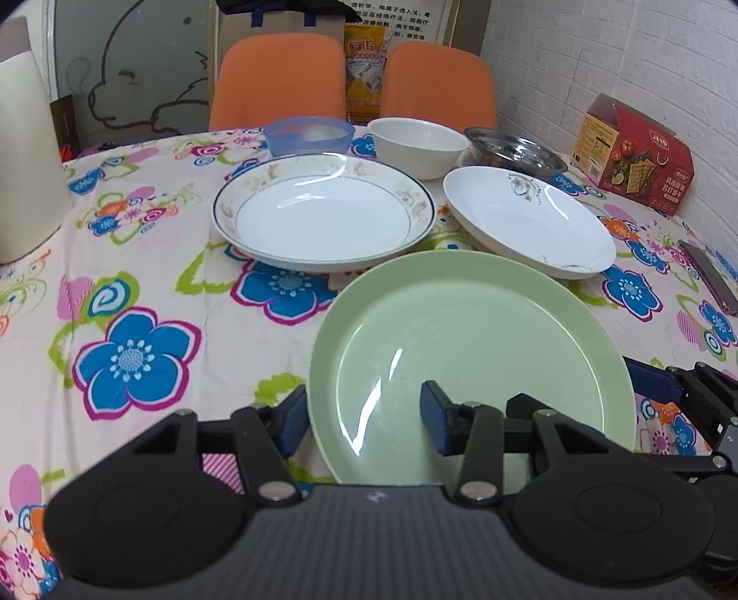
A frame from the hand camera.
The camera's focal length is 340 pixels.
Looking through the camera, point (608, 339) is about 16.9 centimeters away.
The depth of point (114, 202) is 27.9 centimeters.
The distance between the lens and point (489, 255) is 19.9 centimeters.
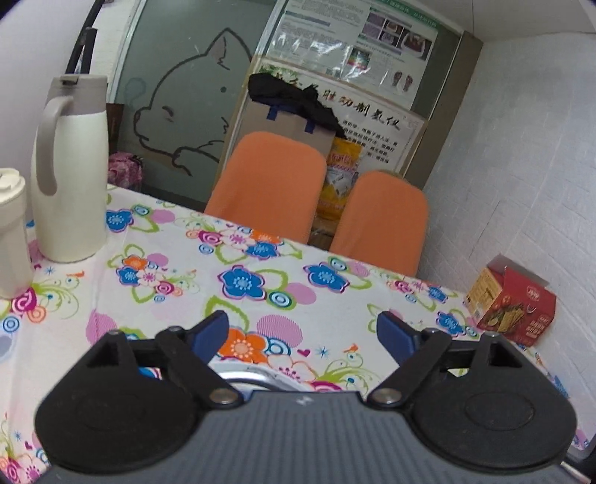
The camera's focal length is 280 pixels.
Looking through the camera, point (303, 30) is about 106.7 centimeters away.
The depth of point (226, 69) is 118.6 centimeters.
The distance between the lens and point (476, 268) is 89.2 centimeters.
